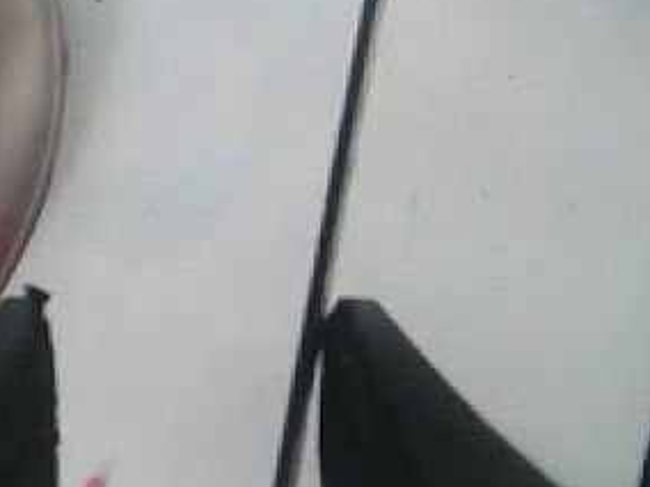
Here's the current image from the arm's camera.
Input: Estimate the camera's range to pixel (262, 202). In inches, please. Number only.
Output: 14.0
Input: Find the distance between pixel (474, 62) and the camera. In inches, please. Number only.
Output: 15.2
Input: closer to camera: pixel (625, 56) or pixel (120, 248)?
Output: pixel (120, 248)
Input: How far back from the lens is pixel (532, 380), in inches? Number only.
Output: 14.6
